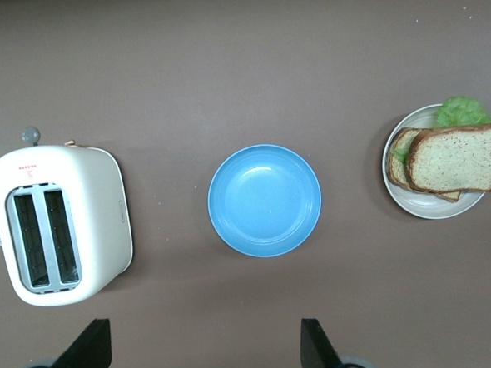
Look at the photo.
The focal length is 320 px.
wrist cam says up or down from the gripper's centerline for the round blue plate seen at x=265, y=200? Camera frame says up.
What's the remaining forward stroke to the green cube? The camera can't see the green cube from here.
